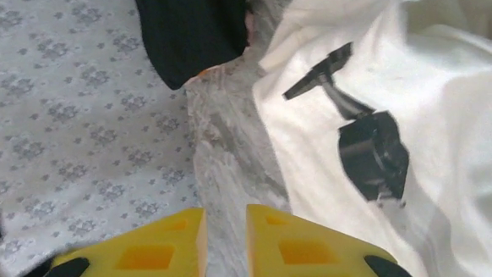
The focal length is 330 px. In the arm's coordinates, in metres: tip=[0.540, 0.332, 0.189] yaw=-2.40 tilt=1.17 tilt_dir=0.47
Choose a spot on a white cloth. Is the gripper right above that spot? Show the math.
White cloth: pixel (413, 11)
Where the gripper would land: (481, 151)
Gap right in the image ≈ -0.010 m
Gap up in the image ≈ 0.059 m
Image right, in the arm's axes = (cos(yaw), sin(yaw)) = (cos(-2.40), sin(-2.40)) = (-0.737, -0.675)
Image up, in the arm's axes = (-sin(yaw), cos(yaw)) = (0.675, -0.737)
Move = gap right × image right + gap up × image up = -0.010 × (-0.737, -0.675) + 0.059 × (0.675, -0.737) = (0.047, -0.037) m
Target = tip + move = (0.540, 0.332) + (0.047, -0.037) = (0.587, 0.295) m
Distance to move = √(0.047² + (-0.037)²) = 0.060 m
Lined up (within 0.02 m)? 0.060 ≥ 0.02, so no
